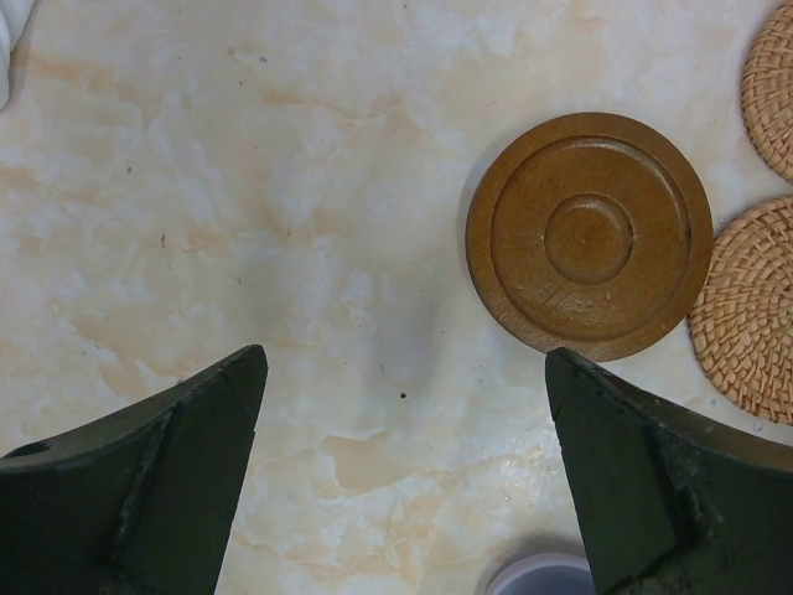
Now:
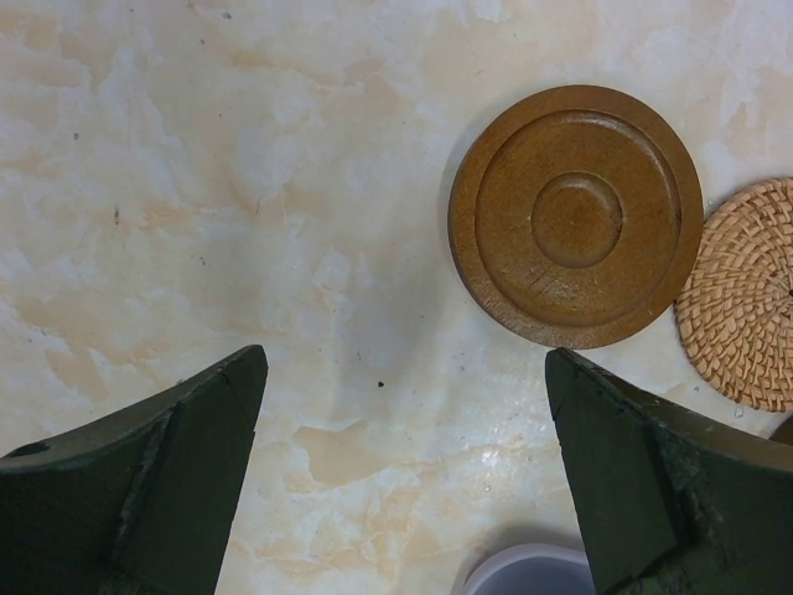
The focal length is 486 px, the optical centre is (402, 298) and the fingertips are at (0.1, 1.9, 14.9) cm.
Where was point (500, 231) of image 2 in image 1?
[514, 249]
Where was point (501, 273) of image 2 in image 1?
[516, 289]
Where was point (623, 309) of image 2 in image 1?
[636, 323]
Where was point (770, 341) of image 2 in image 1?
[786, 355]
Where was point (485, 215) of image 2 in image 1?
[500, 235]
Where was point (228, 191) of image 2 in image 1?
[262, 216]
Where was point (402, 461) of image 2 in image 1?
[423, 470]
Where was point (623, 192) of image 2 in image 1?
[633, 212]
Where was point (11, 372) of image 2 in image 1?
[68, 382]
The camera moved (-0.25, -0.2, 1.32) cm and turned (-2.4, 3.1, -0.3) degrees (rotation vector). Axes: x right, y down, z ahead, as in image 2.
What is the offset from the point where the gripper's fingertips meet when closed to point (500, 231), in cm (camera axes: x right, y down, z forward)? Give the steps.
Match in image 1: (514, 249)
Lens distortion: small, but the point shifts too little to triangulate reliably
Estimated depth ≈ 20.2 cm
Right of the camera = (x - centre x) · depth / focal length = (500 - 402) · 20.2 / 486 = 4.1 cm
Down from the camera = (y - centre y) · depth / focal length = (231 - 298) · 20.2 / 486 = -2.8 cm
Offset = (right, down, depth) - fingertips = (4.1, -2.8, 20.2) - (0.1, 1.9, 14.9) = (4.0, -4.7, 5.3) cm
Would the fingertips close on that exact spot? no
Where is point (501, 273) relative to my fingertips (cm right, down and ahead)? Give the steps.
Match in image 1: (516, 289)
Lens distortion: small
Corrected for the turn = (516, 289) rotated by (2.4, -3.1, 0.3) degrees = (489, 269)
Parallax in x = 489 - 501 = -12 px
Pixels from centre = 489 - 402 = 87 px
Depth = (focal length · move right - pixels from centre · move ahead) / parallax = (486 · (-0.25) - 87 · 1.32) / (-12) = (-121.5 - 114.84) / (-12) = -236.34 / (-12) = 19.7 cm
Right of the camera = (x - centre x) · depth / focal length = (501 - 402) · 19.7 / 486 = 4.0 cm
Down from the camera = (y - centre y) · depth / focal length = (273 - 298) · 19.7 / 486 = -1.0 cm
Offset = (right, down, depth) - fingertips = (4.0, -1.0, 19.7) - (0.1, 1.9, 14.9) = (3.9, -2.9, 4.8) cm
Would the fingertips close on that exact spot? no
